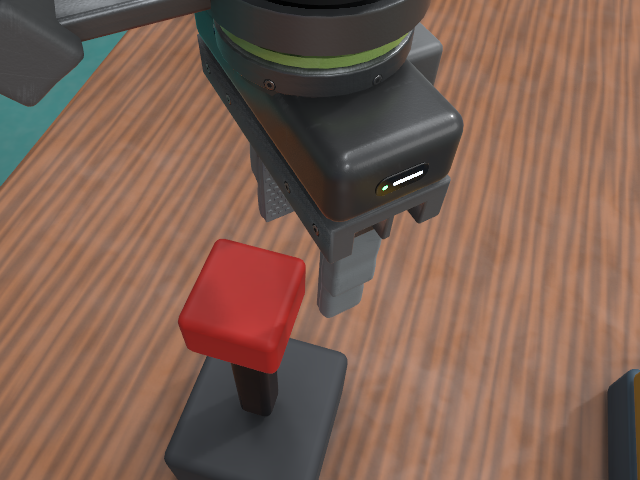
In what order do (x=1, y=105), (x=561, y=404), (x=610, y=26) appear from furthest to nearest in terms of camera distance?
(x=1, y=105) > (x=610, y=26) > (x=561, y=404)

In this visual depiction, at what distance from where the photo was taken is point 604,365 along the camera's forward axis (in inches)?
21.00

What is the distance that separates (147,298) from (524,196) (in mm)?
429

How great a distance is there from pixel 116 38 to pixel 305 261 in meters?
1.785

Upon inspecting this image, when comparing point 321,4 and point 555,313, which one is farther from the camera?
point 555,313

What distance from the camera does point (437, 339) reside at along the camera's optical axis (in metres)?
0.543

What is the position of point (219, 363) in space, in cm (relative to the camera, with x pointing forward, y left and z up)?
(44.2, 7.8, -9.6)

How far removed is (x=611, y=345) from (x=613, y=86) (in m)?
0.401

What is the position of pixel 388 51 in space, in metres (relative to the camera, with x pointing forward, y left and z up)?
(0.167, -0.020, 0.056)

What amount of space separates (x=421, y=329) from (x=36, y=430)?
0.354 m

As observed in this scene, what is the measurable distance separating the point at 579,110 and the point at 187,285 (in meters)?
0.546

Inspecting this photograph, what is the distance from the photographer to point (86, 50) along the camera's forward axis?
6.546 feet

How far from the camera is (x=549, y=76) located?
2.550 feet

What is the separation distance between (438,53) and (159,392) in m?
0.409

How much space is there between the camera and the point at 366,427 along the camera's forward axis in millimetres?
492

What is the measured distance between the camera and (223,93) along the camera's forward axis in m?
0.226

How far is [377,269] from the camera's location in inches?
23.08

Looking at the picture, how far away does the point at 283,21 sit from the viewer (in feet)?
0.471

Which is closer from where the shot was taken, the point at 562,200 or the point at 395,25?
the point at 395,25

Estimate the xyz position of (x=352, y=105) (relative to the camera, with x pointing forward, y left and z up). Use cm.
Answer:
(16.7, -1.0, 4.0)

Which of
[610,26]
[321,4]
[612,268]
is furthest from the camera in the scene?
[610,26]

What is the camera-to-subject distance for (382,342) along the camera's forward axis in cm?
53.9
